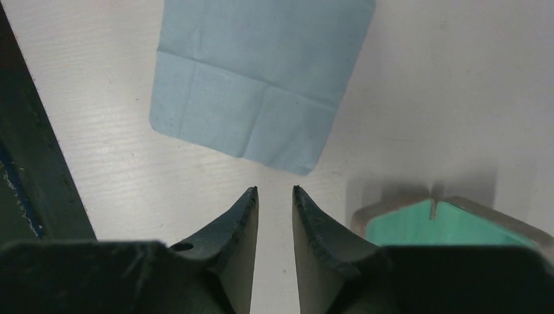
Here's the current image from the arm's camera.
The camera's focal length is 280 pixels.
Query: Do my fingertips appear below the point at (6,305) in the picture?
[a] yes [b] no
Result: [b] no
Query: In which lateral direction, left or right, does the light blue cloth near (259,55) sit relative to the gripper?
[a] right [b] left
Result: [b] left
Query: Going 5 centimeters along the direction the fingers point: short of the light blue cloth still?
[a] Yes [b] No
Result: [a] Yes
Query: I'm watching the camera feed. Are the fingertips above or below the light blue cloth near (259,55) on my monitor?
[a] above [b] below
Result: [b] below
